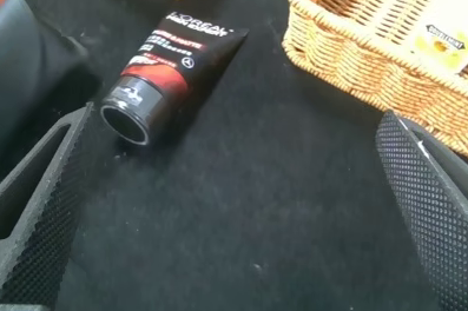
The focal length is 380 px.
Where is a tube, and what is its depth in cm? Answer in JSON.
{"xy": [179, 63], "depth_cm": 28.3}
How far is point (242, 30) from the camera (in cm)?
32.3
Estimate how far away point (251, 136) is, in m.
0.288
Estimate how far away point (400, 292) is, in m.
0.236
